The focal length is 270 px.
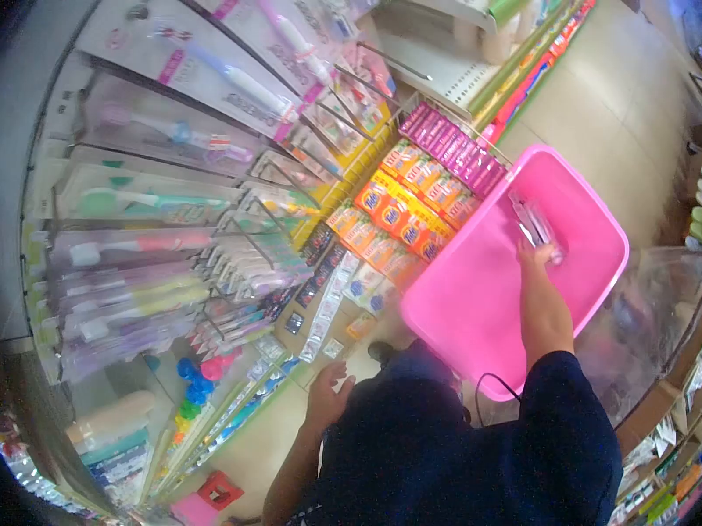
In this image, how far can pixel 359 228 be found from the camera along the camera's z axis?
2.502 feet

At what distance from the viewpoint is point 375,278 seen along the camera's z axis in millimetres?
771

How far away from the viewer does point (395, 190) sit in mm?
690

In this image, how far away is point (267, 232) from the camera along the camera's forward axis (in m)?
0.536

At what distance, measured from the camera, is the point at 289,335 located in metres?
0.886

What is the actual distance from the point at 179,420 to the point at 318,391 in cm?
69.0

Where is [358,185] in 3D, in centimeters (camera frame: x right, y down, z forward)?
(2.0, -22.8, 77.8)

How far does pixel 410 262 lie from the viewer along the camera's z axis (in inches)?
28.98

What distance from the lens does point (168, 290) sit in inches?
10.03

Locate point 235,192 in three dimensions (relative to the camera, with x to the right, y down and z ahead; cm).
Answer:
(-14.1, -8.3, 30.1)

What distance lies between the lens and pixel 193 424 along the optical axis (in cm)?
74.2

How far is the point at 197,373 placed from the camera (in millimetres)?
575

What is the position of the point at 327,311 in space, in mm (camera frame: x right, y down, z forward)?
(-75, 152, 843)
